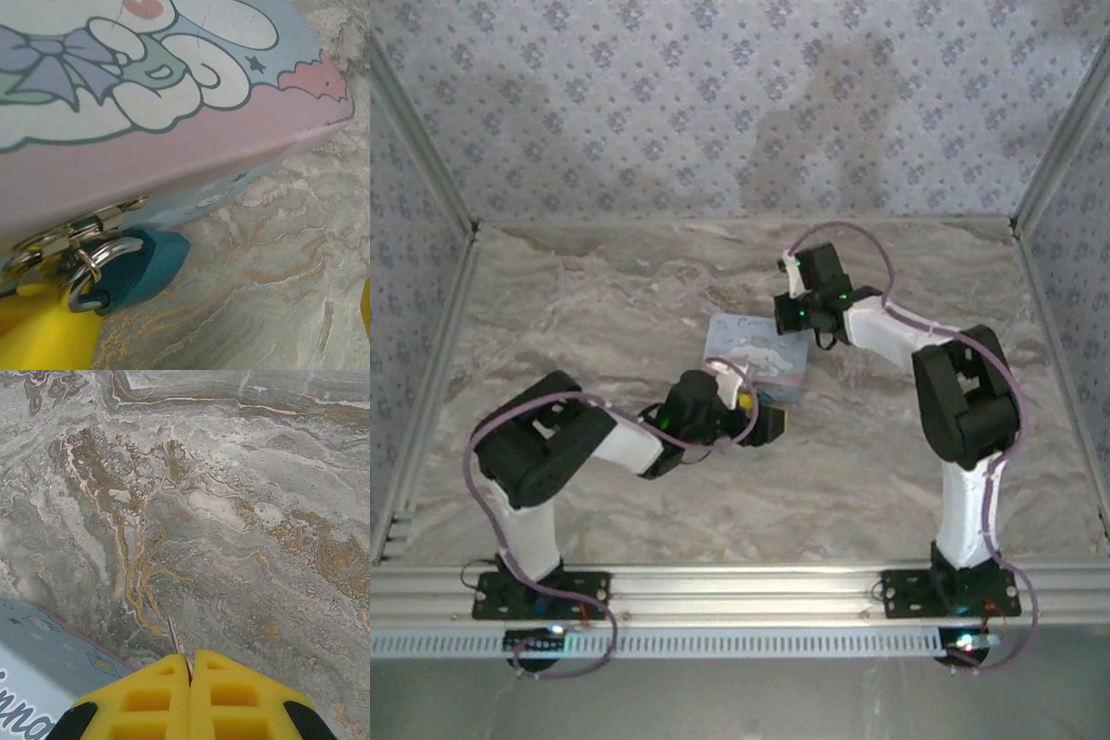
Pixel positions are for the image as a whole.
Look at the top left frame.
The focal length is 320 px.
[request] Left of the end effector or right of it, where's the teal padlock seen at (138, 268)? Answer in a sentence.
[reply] To grasp the teal padlock seen at (138, 268), the jaws have to slide left.
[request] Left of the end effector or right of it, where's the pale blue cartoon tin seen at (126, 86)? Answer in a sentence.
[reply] To grasp the pale blue cartoon tin seen at (126, 86), the jaws have to slide left.
